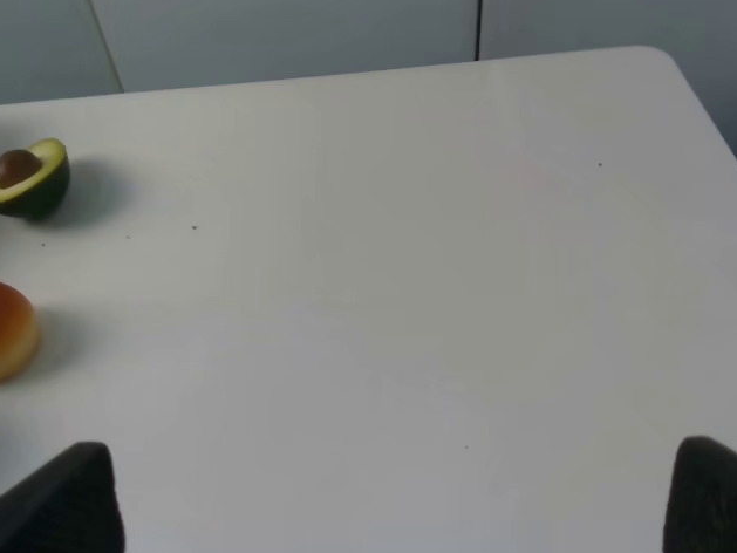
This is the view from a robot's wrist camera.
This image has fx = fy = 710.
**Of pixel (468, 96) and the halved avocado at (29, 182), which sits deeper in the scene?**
pixel (468, 96)

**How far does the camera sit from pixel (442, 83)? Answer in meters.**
0.632 m

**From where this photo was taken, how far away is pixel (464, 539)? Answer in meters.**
0.366 m

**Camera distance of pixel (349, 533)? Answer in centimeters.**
37.0 cm

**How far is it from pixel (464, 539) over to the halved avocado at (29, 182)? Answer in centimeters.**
38.6 cm

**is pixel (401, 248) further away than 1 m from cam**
no

